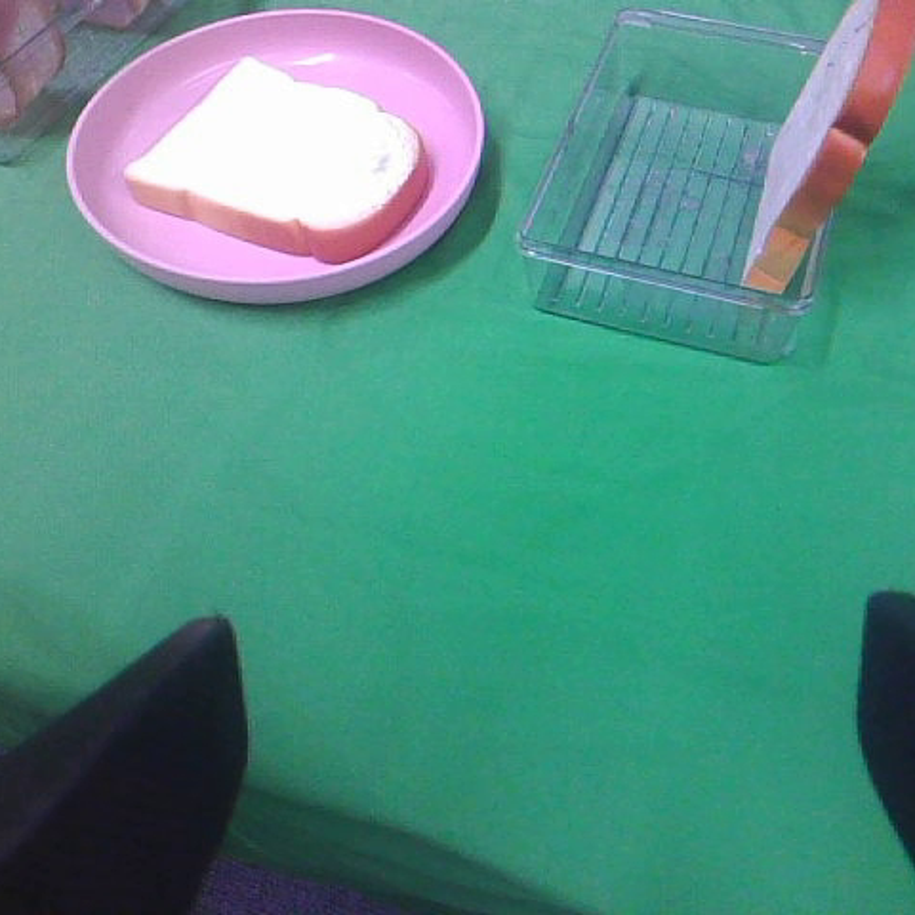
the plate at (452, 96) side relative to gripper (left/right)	Left
